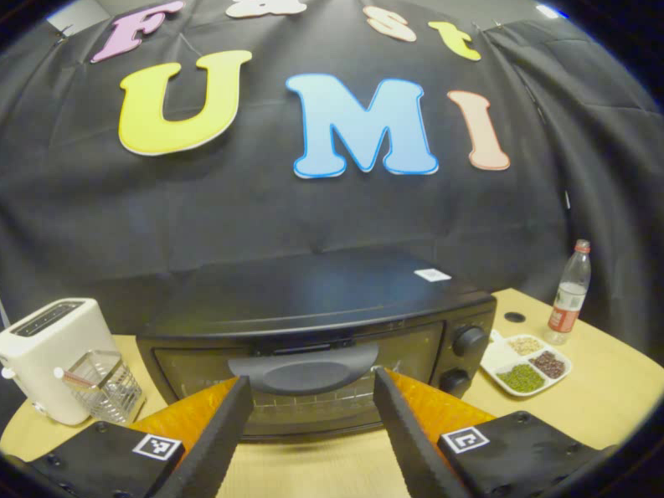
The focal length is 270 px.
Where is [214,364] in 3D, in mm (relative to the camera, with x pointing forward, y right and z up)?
(200, -101, -116)

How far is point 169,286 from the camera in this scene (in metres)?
0.508

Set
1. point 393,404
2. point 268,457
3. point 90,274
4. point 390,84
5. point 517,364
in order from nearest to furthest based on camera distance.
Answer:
point 393,404, point 268,457, point 517,364, point 90,274, point 390,84

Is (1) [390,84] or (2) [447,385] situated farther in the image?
(1) [390,84]

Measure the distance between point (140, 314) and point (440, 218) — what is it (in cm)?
78.3

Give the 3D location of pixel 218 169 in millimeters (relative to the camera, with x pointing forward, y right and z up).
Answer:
(507, -237, 195)

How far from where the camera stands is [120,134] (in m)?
0.416

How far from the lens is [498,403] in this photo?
279 millimetres

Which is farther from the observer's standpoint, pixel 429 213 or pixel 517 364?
pixel 429 213

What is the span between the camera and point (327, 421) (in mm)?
241

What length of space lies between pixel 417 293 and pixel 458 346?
0.265 feet

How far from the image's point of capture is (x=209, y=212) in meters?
0.516

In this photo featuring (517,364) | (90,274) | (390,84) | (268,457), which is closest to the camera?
(268,457)

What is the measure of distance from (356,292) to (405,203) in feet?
1.342

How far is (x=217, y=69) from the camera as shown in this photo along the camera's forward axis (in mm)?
466

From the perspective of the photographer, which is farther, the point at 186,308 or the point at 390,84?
the point at 390,84

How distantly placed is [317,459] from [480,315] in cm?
26.4

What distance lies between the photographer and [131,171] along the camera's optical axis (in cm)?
44.3

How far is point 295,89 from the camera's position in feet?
1.719

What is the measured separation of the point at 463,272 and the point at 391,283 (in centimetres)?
47.0

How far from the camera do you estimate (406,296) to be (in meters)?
0.260

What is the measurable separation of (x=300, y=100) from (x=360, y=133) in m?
0.166

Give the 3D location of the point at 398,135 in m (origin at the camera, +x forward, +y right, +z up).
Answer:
(0.597, 0.172, 0.320)
